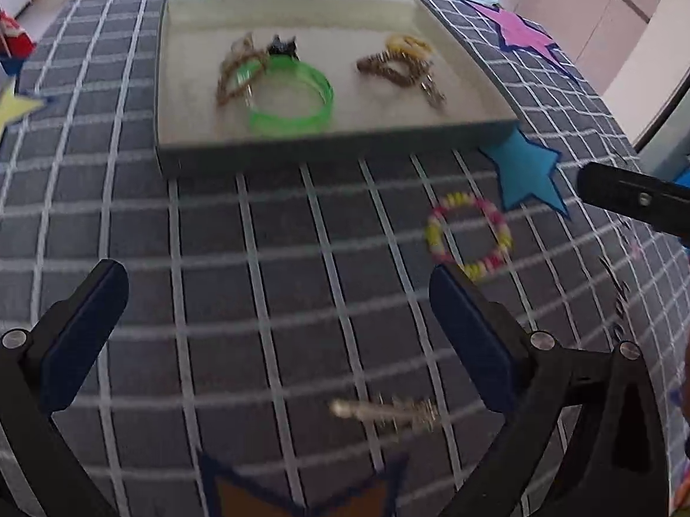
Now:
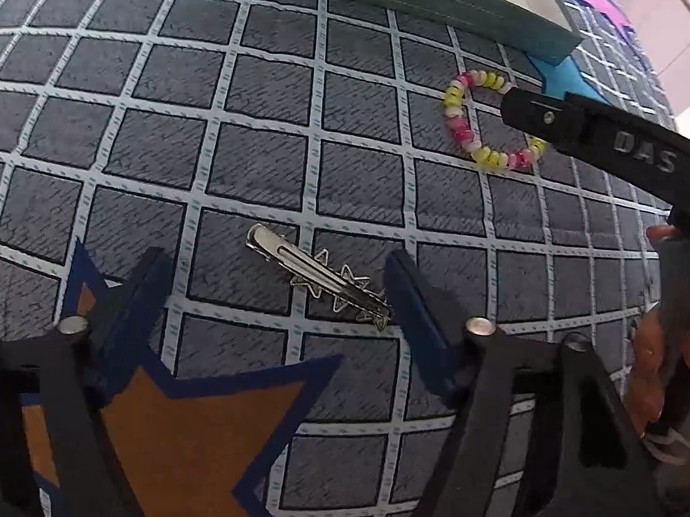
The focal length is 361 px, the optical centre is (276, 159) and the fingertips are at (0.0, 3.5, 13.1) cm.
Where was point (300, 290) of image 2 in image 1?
[369, 424]
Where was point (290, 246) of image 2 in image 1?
[357, 404]
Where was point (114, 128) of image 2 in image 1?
[185, 356]
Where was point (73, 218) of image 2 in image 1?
[186, 435]
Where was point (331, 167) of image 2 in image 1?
[362, 334]
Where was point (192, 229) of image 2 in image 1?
[283, 415]
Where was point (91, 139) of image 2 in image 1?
[170, 371]
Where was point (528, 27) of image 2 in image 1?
[478, 133]
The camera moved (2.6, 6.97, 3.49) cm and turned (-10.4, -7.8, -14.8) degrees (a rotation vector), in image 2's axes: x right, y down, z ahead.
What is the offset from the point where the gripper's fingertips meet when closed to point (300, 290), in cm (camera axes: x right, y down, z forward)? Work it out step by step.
Match in image 1: (369, 424)
Lens distortion: too large to triangulate
Depth ≈ 12.3 cm
Right of the camera ≈ 0.9 cm
Down from the camera ≈ 4.7 cm
From the fingertips = (right, down, depth) − fingertips = (0.9, 4.7, 12.3) − (0.0, 3.5, 13.1) = (0.9, 1.2, -0.8) cm
If I closed now, would that point be between the fingertips? yes
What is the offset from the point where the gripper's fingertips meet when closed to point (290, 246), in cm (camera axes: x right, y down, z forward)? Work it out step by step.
Match in image 1: (357, 404)
Lens distortion: too large to triangulate
Depth ≈ 12.3 cm
Right of the camera = (x − centre x) × depth / focal length = (290 − 276) × 12.3 / 361 = 0.5 cm
Down from the camera = (y − centre y) × depth / focal length = (246 − 159) × 12.3 / 361 = 3.0 cm
From the fingertips = (right, down, depth) − fingertips = (0.5, 3.0, 12.3) − (0.0, 3.5, 13.1) = (0.5, -0.5, -0.8) cm
If I closed now, would that point be between the fingertips? yes
